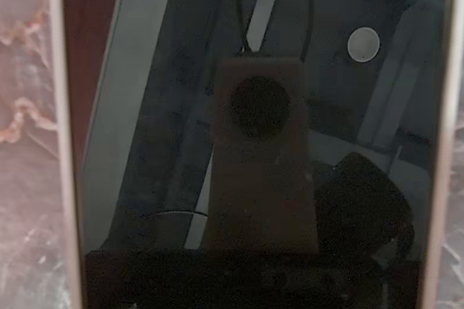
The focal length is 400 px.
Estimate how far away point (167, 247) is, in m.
0.082
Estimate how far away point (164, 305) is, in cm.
8.5
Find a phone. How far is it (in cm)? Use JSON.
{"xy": [260, 28], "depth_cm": 7.5}
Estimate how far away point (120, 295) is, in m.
0.084
